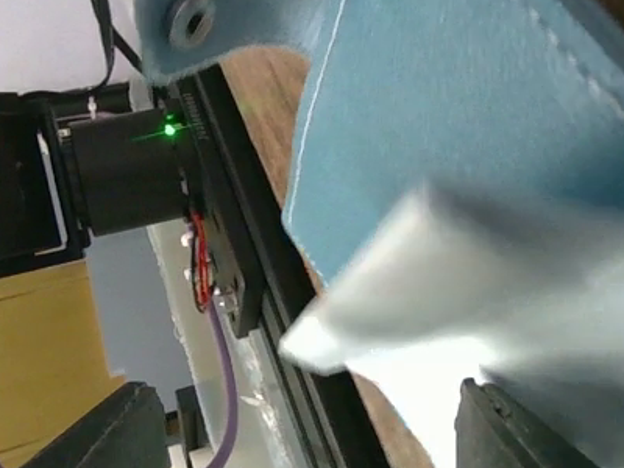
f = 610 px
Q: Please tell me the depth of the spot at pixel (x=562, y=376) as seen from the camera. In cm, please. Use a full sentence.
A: From where the picture was taken, the spot at pixel (x=562, y=376) is about 7.8 cm away.
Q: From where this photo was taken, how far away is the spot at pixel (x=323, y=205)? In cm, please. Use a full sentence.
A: From the lens, the spot at pixel (x=323, y=205) is about 12.2 cm away.
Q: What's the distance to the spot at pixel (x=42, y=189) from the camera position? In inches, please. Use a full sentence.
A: The spot at pixel (x=42, y=189) lies at roughly 11.3 in from the camera.
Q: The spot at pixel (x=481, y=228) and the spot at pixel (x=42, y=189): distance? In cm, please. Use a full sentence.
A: The Euclidean distance from the spot at pixel (x=481, y=228) to the spot at pixel (x=42, y=189) measures 26.8 cm.
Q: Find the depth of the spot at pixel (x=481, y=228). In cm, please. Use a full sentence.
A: Relative to the camera, the spot at pixel (x=481, y=228) sits at a depth of 6.3 cm.
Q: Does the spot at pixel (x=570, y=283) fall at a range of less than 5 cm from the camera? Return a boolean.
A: False
